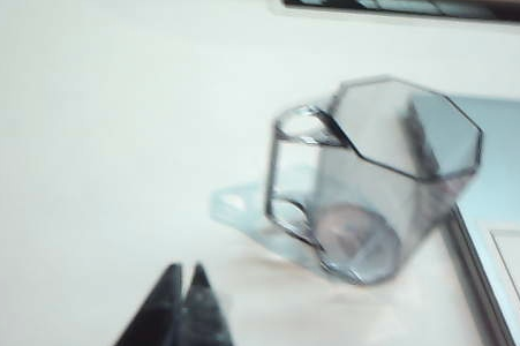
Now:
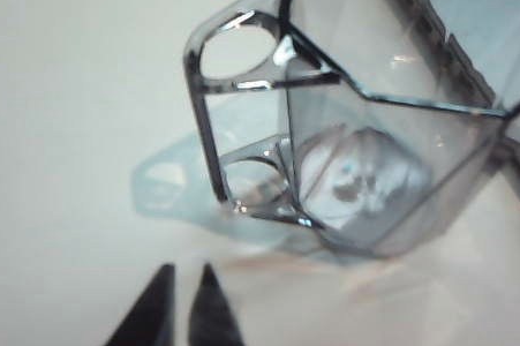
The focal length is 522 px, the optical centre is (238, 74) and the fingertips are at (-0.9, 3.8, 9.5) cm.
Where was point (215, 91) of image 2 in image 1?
[286, 142]
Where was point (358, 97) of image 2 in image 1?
[355, 155]
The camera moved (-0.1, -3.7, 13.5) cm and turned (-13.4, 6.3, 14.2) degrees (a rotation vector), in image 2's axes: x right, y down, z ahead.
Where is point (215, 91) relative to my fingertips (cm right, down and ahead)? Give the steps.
In image 1: (286, 142)
Lens distortion: small
With the camera's turn undone = (286, 142) rotated by (13.4, -6.3, -14.2) degrees = (229, 14)
Shift in y = 14 - 91 = -77 px
Pixels from centre = 14 - 74 = -60 px
Depth = (focal length * move down - pixels from centre * move ahead) / shift = (522 * (-3.7) - (-60) * 13.5) / (-77) = (-1931.4 - (-810)) / (-77) = -1121.4 / (-77) = 14.6 cm
Right of the camera = (x - centre x) * depth / focal length = (215 - 238) * 14.6 / 522 = -0.6 cm
Down from the camera = (y - centre y) * depth / focal length = (91 - 74) * 14.6 / 522 = 0.5 cm
Offset = (right, down, depth) - fingertips = (-0.6, 0.5, 14.6) - (-0.9, 3.8, 9.5) = (0.3, -3.3, 5.1) cm
Between the fingers? no
